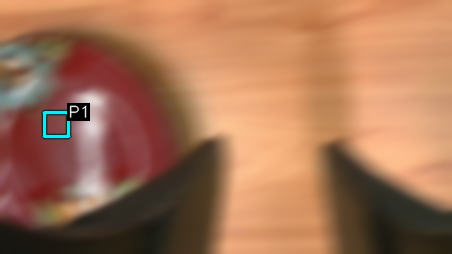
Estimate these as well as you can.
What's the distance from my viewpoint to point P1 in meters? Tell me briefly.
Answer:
Looking through the camera, point P1 is about 0.241 m away.
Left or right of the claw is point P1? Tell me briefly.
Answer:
Aligning the TCP with point P1 requires a shift to the left.
